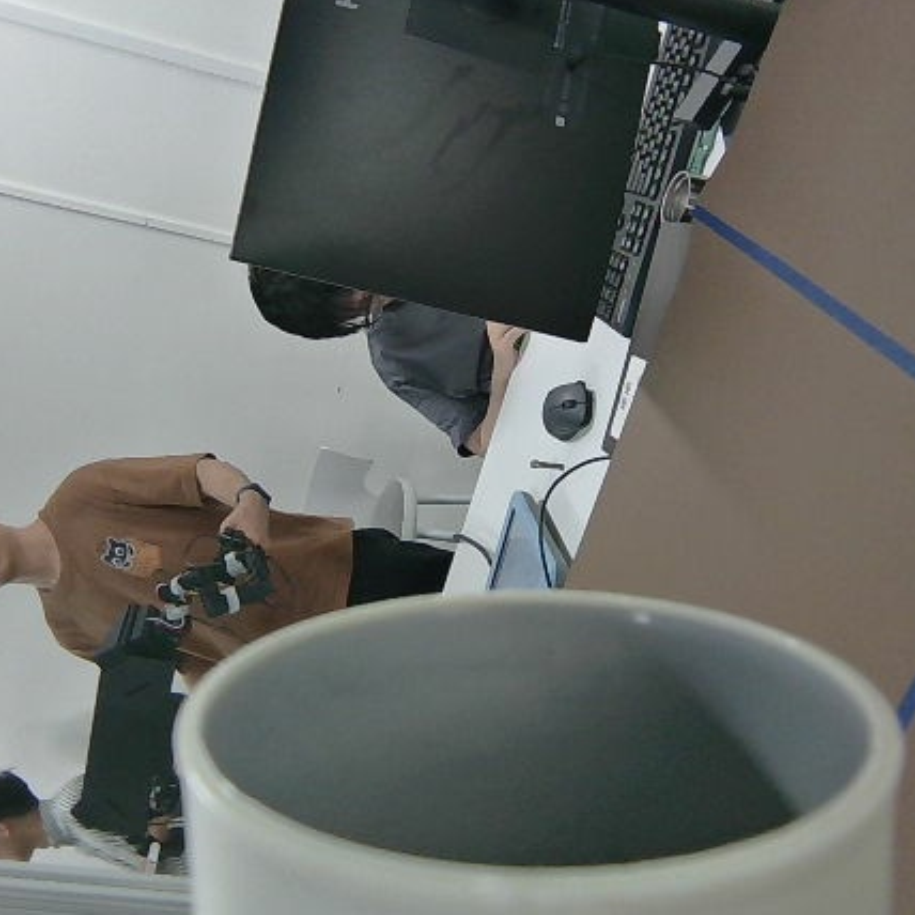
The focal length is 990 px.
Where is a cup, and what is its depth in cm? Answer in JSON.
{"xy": [561, 753], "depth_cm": 16.1}
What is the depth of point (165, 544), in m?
2.060
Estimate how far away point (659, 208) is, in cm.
105.4
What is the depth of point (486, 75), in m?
0.819
